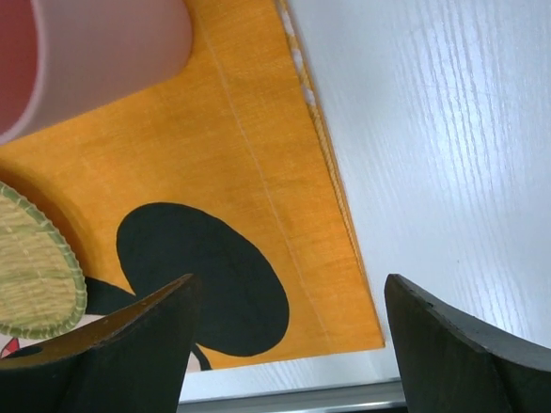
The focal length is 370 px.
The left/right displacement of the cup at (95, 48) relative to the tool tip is 7 centimeters to the left.
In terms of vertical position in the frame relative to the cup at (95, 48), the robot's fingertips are further down.
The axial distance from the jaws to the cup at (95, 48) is 5 centimeters.
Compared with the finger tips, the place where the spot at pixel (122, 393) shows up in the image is lower.
